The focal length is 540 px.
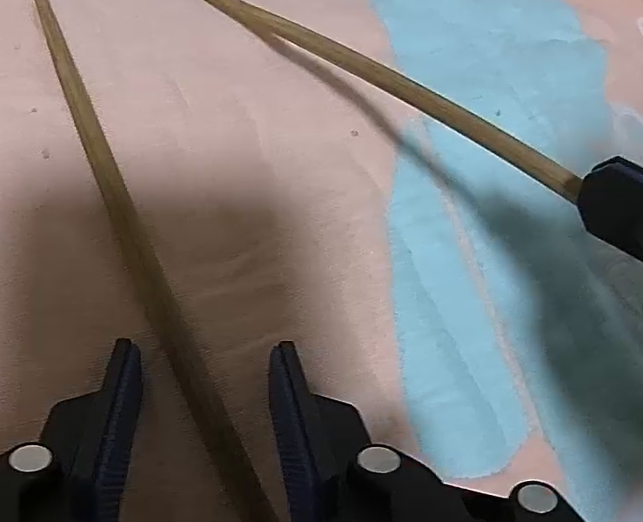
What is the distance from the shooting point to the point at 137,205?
14.1cm

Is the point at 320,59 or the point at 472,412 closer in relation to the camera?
the point at 472,412

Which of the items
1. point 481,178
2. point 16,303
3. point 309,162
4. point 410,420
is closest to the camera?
point 16,303

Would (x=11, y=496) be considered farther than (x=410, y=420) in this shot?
No

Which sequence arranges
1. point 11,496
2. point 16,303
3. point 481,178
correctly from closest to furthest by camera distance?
1. point 11,496
2. point 16,303
3. point 481,178

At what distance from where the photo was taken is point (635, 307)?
191 millimetres

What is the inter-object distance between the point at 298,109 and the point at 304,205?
41 millimetres

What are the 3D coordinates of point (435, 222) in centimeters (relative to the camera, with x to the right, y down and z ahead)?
(3.8, -1.2, 17.5)

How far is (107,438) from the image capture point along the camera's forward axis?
0.270 feet

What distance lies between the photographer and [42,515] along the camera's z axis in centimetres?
6.3

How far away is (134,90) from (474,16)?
0.192 meters

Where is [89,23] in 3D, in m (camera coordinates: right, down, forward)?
(-0.083, -0.088, 0.171)

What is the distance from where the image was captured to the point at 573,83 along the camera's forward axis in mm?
259

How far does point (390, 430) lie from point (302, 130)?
10.0 cm

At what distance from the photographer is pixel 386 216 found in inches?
6.65

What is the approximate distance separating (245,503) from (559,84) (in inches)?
9.66

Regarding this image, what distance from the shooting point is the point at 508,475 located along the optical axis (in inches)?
5.50

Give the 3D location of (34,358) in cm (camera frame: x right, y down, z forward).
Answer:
(-6.7, 2.4, 11.2)

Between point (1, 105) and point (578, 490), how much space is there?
0.718ft

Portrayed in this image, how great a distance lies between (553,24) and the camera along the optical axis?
0.957ft

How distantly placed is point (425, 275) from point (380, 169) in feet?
0.132

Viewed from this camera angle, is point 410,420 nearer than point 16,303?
No

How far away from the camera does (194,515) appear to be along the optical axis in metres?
0.109
